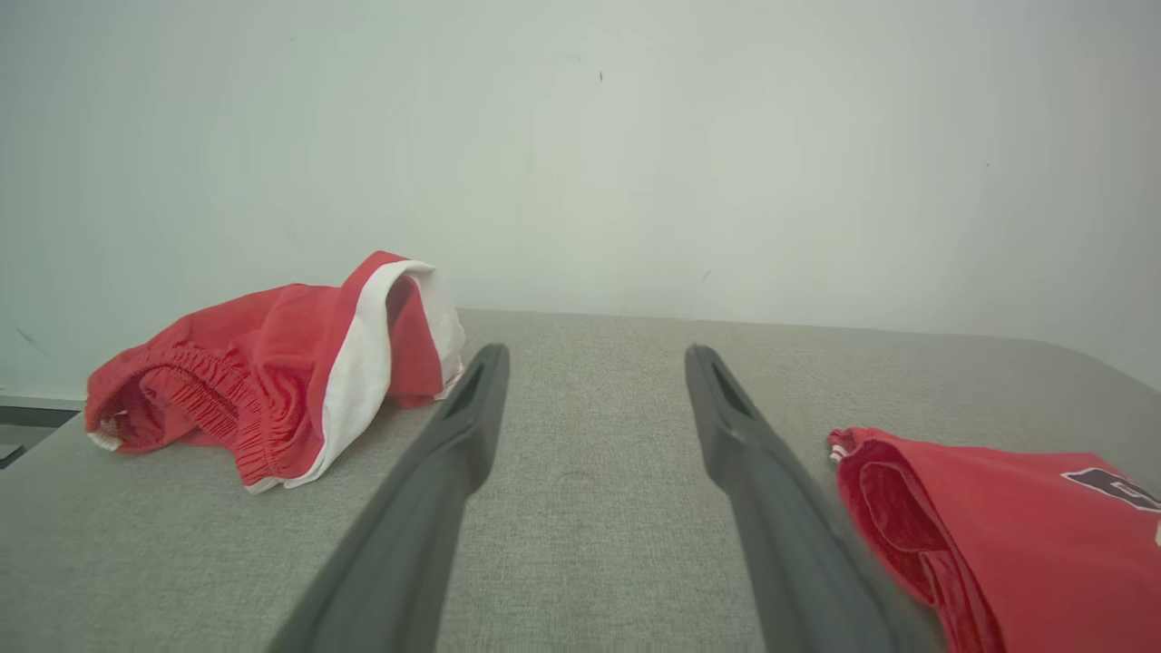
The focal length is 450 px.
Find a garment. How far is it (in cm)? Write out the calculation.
Location: (264, 379)
Opposite edges: (101, 446), (461, 328)
Size in the image = sqrt((461 - 101)^2 + (446 - 328)^2) = 379 px
True size: about 22.4 cm
Distance from the camera = focal length * true size / size in the image = 450 * 22.4 / 379 = 26.6 cm
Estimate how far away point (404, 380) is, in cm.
28.8
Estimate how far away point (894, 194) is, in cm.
62.3
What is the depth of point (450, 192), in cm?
59.2
